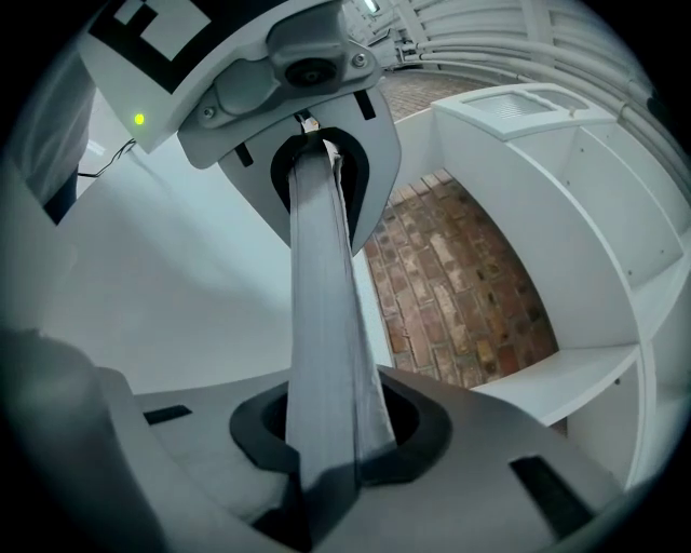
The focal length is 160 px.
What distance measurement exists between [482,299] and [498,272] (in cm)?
10.1

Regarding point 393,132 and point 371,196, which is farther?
point 371,196

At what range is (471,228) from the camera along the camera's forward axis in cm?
46.7

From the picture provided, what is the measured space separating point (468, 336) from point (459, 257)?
0.808 ft

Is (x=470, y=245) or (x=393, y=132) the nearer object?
(x=393, y=132)

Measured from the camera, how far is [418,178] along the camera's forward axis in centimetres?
61.5

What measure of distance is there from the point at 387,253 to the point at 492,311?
400 mm

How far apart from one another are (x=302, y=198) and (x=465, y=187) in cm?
66.4

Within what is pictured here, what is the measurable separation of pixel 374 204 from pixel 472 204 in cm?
63.0

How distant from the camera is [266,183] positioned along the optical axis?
0.261 ft

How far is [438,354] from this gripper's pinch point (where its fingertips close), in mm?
452

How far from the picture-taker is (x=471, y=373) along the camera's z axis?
1.167ft

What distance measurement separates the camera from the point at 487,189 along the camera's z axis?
1.146 ft

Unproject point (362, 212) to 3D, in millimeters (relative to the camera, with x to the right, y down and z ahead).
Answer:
(11, -46, 106)

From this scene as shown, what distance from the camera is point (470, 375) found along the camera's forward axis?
356 millimetres

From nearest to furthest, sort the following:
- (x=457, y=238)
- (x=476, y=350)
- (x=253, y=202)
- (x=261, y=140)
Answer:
(x=261, y=140) → (x=253, y=202) → (x=476, y=350) → (x=457, y=238)

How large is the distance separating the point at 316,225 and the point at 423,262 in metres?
0.527

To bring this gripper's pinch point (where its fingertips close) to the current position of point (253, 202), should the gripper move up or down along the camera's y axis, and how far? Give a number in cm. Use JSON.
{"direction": "up", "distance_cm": 10.2}

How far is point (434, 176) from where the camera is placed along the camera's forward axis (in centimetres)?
59.7

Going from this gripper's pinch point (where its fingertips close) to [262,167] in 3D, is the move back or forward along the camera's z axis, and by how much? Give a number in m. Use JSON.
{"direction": "back", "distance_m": 0.034}

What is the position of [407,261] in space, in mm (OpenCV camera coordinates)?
(215, -64, 550)

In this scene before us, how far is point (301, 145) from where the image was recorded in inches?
2.70

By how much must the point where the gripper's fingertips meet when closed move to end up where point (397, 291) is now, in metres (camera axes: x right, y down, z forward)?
(0.180, -0.016, 0.427)

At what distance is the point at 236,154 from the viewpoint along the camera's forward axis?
6.4cm

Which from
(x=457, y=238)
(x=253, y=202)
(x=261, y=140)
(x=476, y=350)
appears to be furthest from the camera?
(x=457, y=238)

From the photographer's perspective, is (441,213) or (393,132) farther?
(441,213)

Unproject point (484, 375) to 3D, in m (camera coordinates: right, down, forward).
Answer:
(0.384, 0.266, 0.335)
